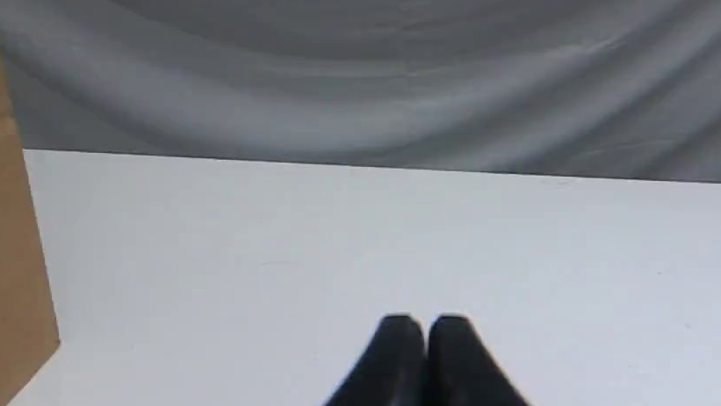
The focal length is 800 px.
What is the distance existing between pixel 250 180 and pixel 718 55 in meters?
0.87

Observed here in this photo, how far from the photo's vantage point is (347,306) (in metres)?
0.52

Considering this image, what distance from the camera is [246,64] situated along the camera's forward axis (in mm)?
1275

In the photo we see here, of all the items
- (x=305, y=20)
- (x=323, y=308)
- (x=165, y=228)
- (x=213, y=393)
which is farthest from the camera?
(x=305, y=20)

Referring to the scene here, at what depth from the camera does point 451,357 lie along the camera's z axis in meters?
0.10

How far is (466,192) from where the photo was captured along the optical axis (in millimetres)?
675

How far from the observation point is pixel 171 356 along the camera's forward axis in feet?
1.56

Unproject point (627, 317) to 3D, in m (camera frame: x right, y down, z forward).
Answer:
(0.174, 0.075, 0.511)

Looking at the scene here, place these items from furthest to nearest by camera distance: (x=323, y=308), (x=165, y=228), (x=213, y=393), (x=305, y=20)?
(x=305, y=20), (x=165, y=228), (x=323, y=308), (x=213, y=393)

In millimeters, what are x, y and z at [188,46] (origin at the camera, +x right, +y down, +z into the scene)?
(-267, -245, 1272)

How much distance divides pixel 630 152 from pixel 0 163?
1.09 metres

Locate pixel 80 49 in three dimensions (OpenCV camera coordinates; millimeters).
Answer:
(-441, -243, 1308)

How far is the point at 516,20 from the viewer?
1.20 meters

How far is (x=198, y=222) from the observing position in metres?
0.62

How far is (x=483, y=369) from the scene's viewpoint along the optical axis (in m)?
0.10

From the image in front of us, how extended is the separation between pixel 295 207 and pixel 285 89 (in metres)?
0.68

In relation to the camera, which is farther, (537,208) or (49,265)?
(537,208)

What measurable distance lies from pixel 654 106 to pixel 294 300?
92.2 cm

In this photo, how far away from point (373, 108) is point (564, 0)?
0.35m

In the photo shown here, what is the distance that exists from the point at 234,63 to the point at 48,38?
0.30 meters

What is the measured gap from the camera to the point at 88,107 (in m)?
1.36

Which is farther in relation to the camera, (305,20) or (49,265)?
(305,20)

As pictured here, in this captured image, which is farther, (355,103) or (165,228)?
(355,103)
